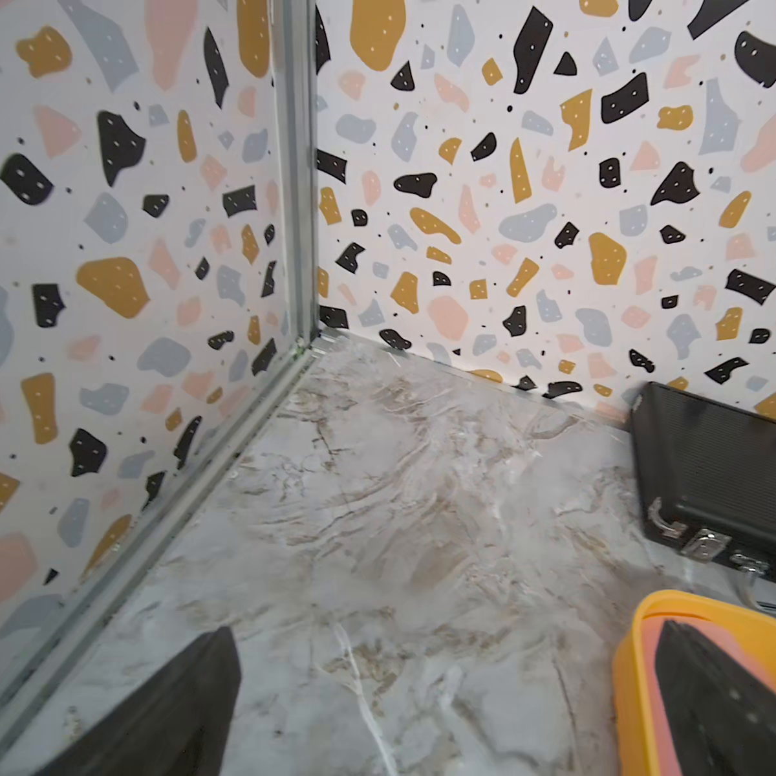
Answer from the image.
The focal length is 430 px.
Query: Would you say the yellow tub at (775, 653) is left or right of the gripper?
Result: Right for the yellow tub at (775, 653).
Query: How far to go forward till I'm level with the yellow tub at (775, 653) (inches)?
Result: Still 7 inches.
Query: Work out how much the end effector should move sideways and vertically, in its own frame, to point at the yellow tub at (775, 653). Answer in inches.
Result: You'd move 11 inches right and 9 inches down.
